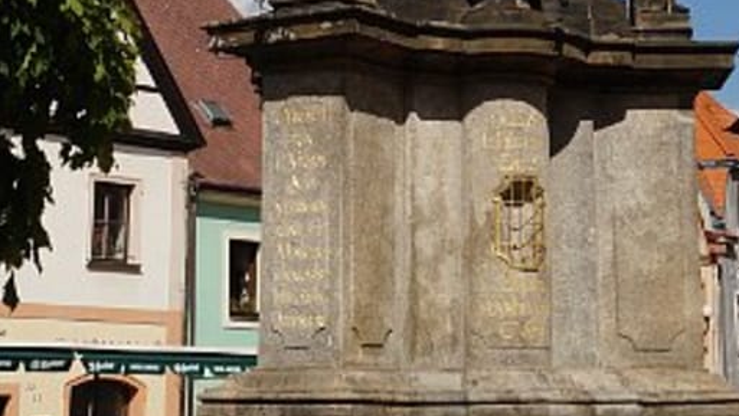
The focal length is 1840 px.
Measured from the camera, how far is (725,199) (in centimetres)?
4879

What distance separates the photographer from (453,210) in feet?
40.7

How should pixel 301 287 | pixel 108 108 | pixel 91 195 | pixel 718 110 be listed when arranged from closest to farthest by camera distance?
pixel 301 287
pixel 108 108
pixel 91 195
pixel 718 110

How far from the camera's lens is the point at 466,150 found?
1248 cm

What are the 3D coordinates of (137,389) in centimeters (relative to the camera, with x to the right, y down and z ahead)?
(-388, 304, 3137)

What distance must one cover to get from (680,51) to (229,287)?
21308mm

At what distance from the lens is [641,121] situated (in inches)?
516

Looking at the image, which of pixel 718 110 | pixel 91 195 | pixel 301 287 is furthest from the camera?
pixel 718 110

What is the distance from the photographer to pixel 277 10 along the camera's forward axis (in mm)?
12153

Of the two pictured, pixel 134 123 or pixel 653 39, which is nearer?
pixel 653 39

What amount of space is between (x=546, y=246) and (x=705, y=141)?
38424 millimetres

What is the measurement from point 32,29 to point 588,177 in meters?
4.64

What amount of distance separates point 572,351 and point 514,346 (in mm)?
773

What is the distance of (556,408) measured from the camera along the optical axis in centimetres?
1183

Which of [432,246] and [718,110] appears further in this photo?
[718,110]

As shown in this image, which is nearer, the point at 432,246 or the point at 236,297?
the point at 432,246

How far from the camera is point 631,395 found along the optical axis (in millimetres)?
12218

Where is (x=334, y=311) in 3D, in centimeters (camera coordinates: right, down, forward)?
(-22, 66, 1182)

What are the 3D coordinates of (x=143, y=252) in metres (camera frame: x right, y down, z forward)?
(-3.87, 0.76, 31.99)

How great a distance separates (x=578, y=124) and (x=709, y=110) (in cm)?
3980

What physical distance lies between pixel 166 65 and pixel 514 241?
68.6ft

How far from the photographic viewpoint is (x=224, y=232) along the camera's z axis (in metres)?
33.6

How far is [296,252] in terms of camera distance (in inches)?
470
